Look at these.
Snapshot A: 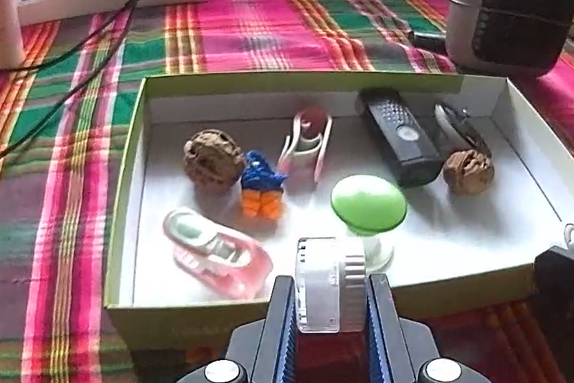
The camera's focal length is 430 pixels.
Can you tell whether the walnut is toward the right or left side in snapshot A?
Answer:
right
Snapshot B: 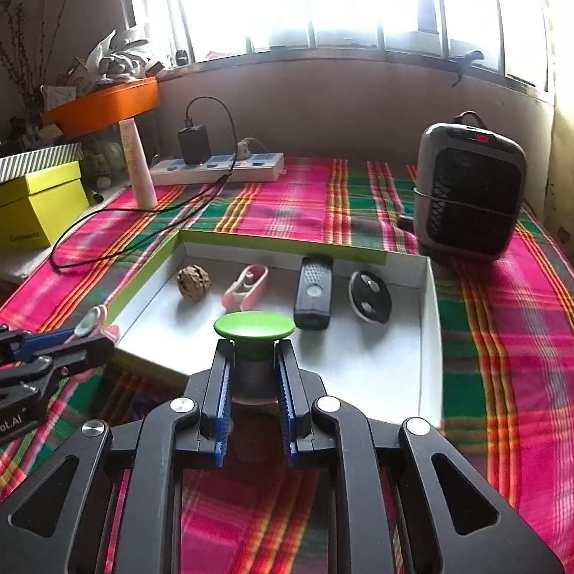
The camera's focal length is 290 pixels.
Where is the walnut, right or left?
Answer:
left
